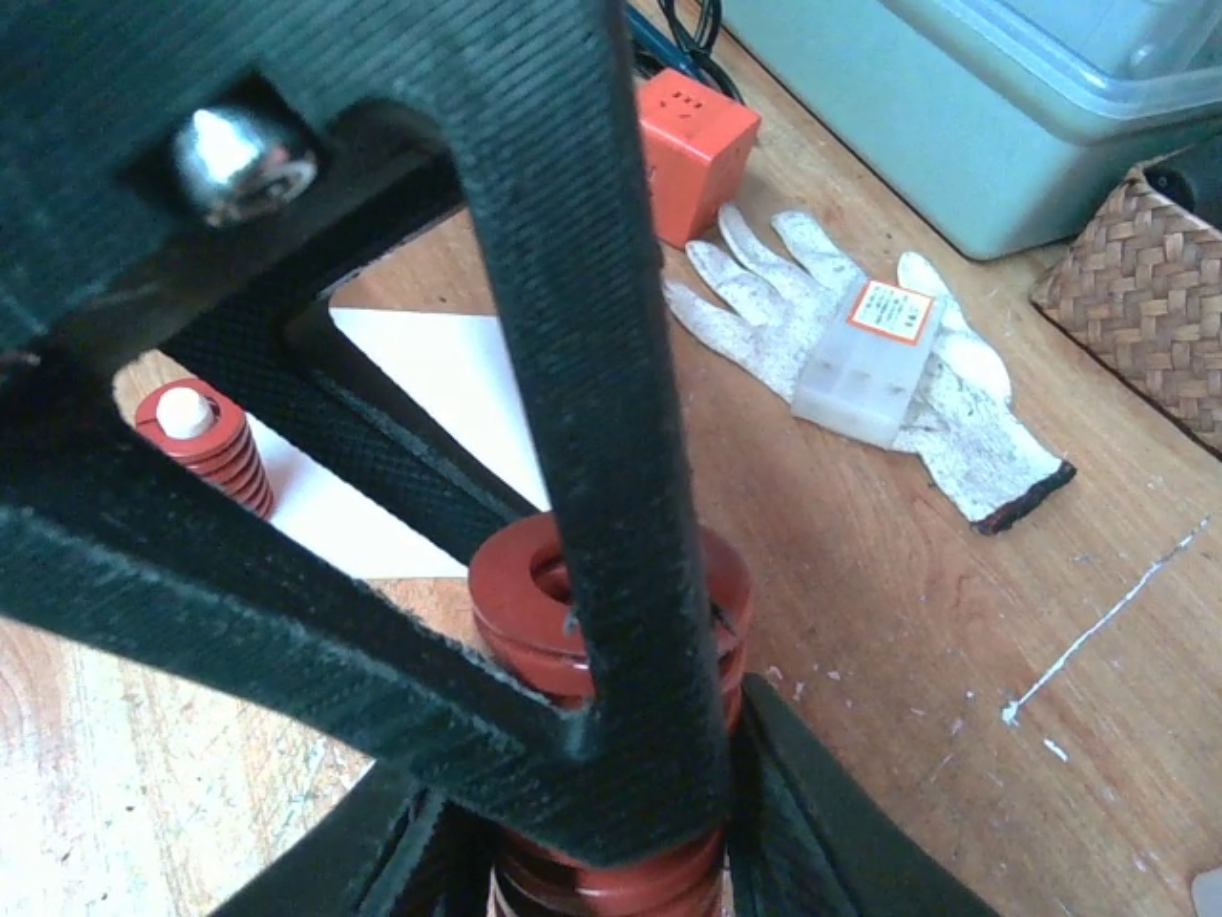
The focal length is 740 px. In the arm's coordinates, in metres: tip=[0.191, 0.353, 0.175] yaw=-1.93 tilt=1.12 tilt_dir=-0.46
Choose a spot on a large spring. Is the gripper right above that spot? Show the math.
Large spring: at (520, 577)
Spot straight below the gripper: (611, 710)
Offset right in the picture ≈ -0.014 m
Offset up in the picture ≈ 0.004 m
Picture right, in the arm's axes = (cos(yaw), sin(yaw)) = (cos(-1.93), sin(-1.93)) = (-0.352, -0.936)
Picture up, in the arm's axes = (-sin(yaw), cos(yaw)) = (0.936, -0.352)
Move = offset right × picture right + offset up × picture up = -0.014 × (-0.352, -0.936) + 0.004 × (0.936, -0.352) = (0.009, 0.012) m
Goal = tip + move = (0.191, 0.353) + (0.009, 0.012) = (0.200, 0.365) m
Length of the move = √(0.009² + 0.012²) = 0.015 m
Lined up (within 0.02 m)? 0.015 < 0.02, so yes
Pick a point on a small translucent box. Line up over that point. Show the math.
Small translucent box: at (860, 381)
Spot straight below the gripper: (611, 710)
Offset right in the picture ≈ 0.136 m
Offset up in the picture ≈ 0.196 m
Picture right, in the arm's axes = (cos(yaw), sin(yaw)) = (cos(-1.93), sin(-1.93)) = (-0.352, -0.936)
Picture up, in the arm's axes = (-sin(yaw), cos(yaw)) = (0.936, -0.352)
Move = offset right × picture right + offset up × picture up = 0.136 × (-0.352, -0.936) + 0.196 × (0.936, -0.352) = (0.136, -0.196) m
Goal = tip + move = (0.191, 0.353) + (0.136, -0.196) = (0.327, 0.157) m
Length of the move = √(0.136² + (-0.196)²) = 0.239 m
Lined up before moving (within 0.02 m)? 0.239 ≥ 0.02, so no
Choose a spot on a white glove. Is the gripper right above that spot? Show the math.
White glove: at (982, 457)
Spot straight below the gripper: (611, 710)
Offset right in the picture ≈ 0.200 m
Offset up in the picture ≈ 0.175 m
Picture right, in the arm's axes = (cos(yaw), sin(yaw)) = (cos(-1.93), sin(-1.93)) = (-0.352, -0.936)
Picture up, in the arm's axes = (-sin(yaw), cos(yaw)) = (0.936, -0.352)
Move = offset right × picture right + offset up × picture up = 0.200 × (-0.352, -0.936) + 0.175 × (0.936, -0.352) = (0.093, -0.249) m
Goal = tip + move = (0.191, 0.353) + (0.093, -0.249) = (0.284, 0.104) m
Length of the move = √(0.093² + (-0.249)²) = 0.266 m
Lined up (within 0.02 m)? 0.266 ≥ 0.02, so no
